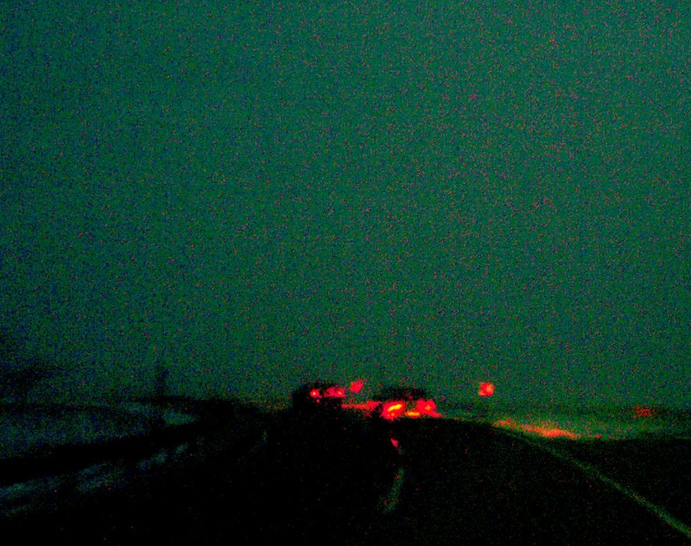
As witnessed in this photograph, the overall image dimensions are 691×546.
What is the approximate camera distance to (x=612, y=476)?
9155mm

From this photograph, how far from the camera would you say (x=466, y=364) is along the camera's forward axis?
24721mm

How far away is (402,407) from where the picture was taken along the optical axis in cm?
2160

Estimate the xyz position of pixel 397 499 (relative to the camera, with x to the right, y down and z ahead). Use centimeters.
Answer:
(64, 308, 876)

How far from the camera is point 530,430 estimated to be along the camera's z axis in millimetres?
18518

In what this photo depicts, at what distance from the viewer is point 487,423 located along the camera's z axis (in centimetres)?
2152

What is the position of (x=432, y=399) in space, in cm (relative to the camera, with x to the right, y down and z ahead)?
(279, 419, 2168)

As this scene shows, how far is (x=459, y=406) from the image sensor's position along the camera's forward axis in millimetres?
24493

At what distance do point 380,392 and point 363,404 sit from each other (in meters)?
4.90

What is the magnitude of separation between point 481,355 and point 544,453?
11.8m

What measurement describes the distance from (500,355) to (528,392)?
1853 mm

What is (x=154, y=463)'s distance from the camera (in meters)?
12.7

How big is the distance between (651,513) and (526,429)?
42.0ft

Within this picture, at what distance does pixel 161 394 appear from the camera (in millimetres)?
12942

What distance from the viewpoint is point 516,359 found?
2422 centimetres

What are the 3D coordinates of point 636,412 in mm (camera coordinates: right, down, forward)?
(9611, 4476, 19694)
